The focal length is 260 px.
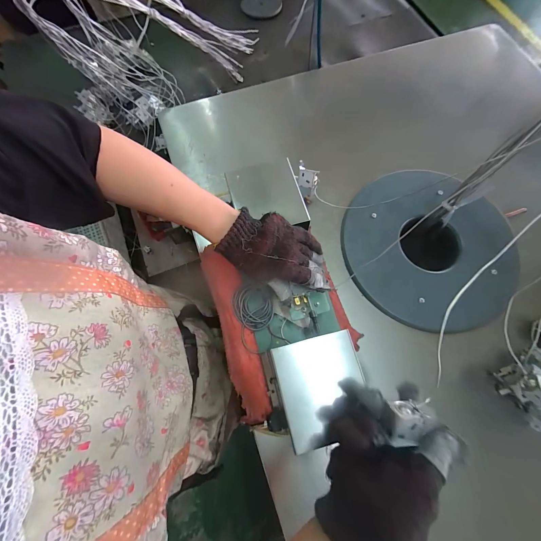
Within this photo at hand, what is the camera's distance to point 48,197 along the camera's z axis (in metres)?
0.262

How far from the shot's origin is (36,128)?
0.246m

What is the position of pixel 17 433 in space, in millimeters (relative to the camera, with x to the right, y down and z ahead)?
(-149, 96, 151)

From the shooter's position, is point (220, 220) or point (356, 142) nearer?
point (220, 220)

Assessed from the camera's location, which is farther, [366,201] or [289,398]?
[366,201]

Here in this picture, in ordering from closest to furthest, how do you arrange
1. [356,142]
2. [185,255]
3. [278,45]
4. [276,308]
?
[276,308], [356,142], [278,45], [185,255]

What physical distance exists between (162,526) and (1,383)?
0.175 metres

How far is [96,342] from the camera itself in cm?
20.0

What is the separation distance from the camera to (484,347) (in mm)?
436

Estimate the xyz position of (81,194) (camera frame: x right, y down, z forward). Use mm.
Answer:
(-214, -86, 291)

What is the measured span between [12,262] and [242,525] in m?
1.329

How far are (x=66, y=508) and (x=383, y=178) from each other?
1.975 feet

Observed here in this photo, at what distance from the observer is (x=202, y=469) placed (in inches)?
15.95

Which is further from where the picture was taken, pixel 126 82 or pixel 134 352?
pixel 126 82

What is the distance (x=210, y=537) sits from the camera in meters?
1.046

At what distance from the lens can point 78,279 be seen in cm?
20.5

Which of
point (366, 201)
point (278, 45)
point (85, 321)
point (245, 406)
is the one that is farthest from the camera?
point (278, 45)

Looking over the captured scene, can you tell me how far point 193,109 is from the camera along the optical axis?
61.6 cm

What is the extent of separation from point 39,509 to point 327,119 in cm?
77.7

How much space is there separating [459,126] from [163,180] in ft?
2.324

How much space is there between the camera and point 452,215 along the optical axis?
485 millimetres

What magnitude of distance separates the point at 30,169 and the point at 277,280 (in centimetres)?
28.9

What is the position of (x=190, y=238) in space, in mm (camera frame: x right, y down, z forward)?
(-356, -144, 1140)
